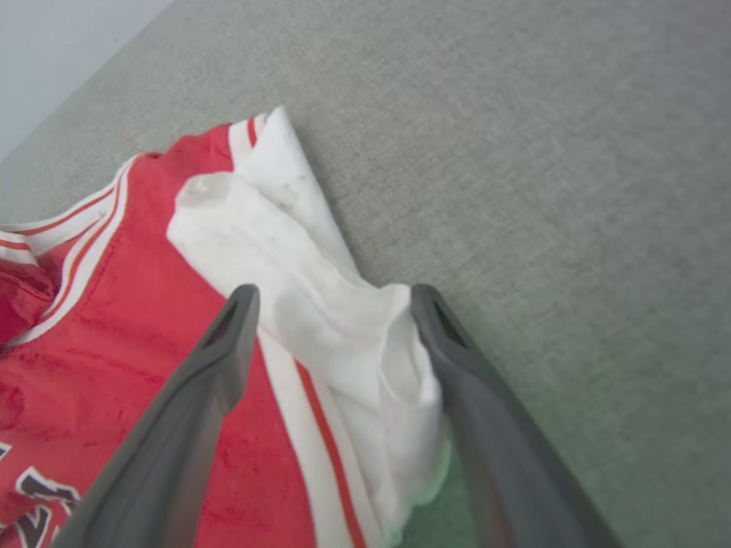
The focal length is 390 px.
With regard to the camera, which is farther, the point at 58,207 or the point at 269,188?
the point at 58,207

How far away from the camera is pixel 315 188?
0.136 meters

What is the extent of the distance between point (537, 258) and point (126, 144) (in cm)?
21.8

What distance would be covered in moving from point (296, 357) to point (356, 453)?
32 millimetres

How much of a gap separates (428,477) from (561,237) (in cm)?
7.3

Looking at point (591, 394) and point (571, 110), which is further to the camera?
point (571, 110)

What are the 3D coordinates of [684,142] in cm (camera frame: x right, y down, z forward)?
(8.7, -3.6, 10.9)

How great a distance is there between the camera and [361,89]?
0.157 meters

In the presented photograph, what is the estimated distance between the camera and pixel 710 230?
10.0 cm

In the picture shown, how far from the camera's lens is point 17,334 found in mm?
165

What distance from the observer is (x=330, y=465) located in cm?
10.5

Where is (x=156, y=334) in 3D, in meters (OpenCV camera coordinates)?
(-0.080, 0.023, 0.141)

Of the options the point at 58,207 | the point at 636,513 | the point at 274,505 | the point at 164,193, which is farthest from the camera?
the point at 58,207

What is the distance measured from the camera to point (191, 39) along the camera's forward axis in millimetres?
232

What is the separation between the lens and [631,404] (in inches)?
3.64

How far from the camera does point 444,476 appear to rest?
9.7 centimetres

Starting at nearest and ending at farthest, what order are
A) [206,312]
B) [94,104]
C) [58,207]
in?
[206,312] < [58,207] < [94,104]

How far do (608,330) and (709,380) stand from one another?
22 mm

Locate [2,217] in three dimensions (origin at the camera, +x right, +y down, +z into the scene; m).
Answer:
(-0.252, -0.040, 0.240)

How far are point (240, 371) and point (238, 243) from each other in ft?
0.189

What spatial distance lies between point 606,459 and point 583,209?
0.211 feet

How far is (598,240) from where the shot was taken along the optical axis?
0.354ft

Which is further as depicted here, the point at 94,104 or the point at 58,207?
the point at 94,104
